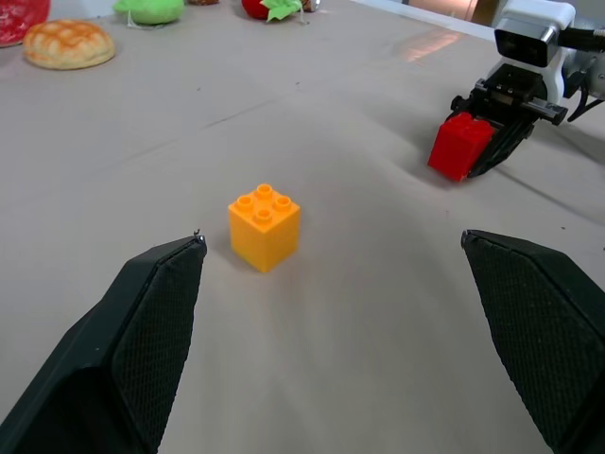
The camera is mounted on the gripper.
Which lies at a shorter distance from the camera: the surface at [491, 279] or the surface at [192, 115]?
(A) the surface at [192, 115] (B) the surface at [491, 279]
B
Please compute the straight-line distance between the surface at [333, 141] and the surface at [192, 115].
(A) 14cm (B) 8cm
A
Along the camera's optical axis, how much farther is the surface at [380, 117] than the surface at [324, 218]?
(A) 18cm (B) 12cm (C) 9cm
B
